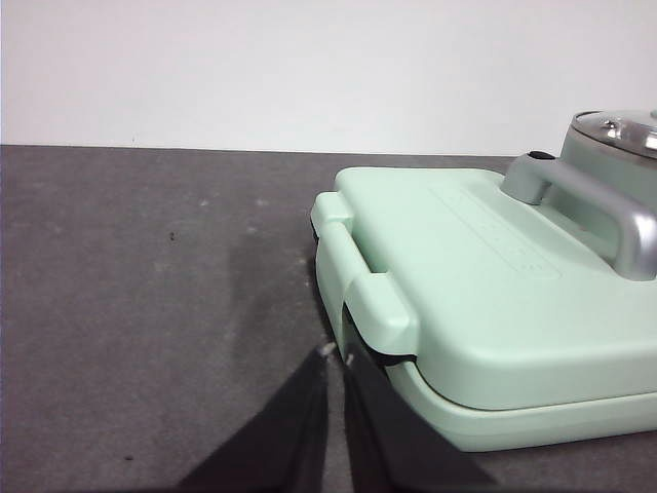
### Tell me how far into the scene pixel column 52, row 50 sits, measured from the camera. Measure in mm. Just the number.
581

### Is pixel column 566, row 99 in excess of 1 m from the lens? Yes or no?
No

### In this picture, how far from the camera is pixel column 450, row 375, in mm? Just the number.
217

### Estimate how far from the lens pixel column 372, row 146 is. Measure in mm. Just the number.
745

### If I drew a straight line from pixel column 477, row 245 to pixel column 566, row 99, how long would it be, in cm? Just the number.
60.2

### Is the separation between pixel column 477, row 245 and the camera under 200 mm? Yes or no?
No

